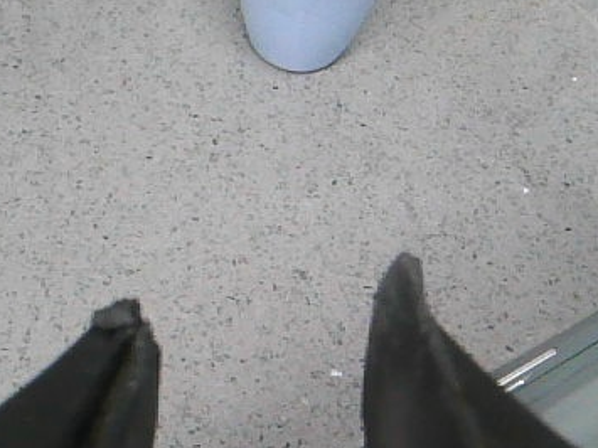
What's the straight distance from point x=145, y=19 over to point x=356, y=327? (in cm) 20.2 cm
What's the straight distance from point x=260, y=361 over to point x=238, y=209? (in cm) 7.4 cm
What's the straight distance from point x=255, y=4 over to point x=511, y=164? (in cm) 15.2 cm
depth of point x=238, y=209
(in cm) 38.8 cm
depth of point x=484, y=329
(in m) 0.375 m
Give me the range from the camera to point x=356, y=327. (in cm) 36.8 cm
